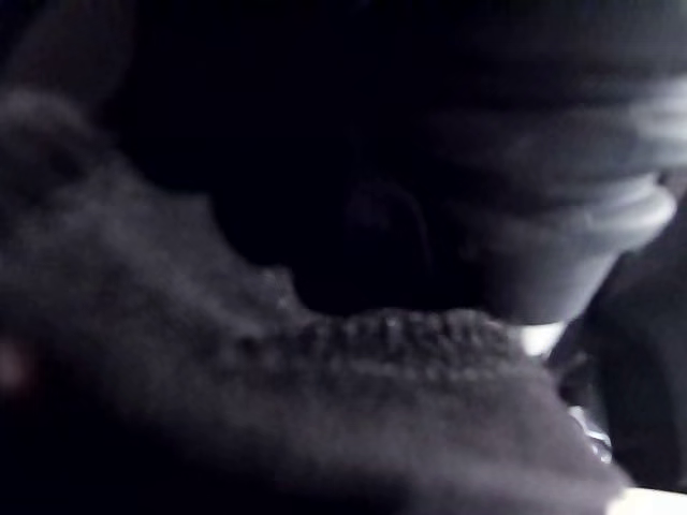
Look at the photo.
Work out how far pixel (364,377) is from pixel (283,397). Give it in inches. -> 0.6
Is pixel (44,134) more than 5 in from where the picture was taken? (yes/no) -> no
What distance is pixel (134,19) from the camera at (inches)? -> 3.4
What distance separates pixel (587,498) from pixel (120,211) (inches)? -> 5.2
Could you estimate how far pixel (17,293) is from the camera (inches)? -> 2.4
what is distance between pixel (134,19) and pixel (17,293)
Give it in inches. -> 2.9
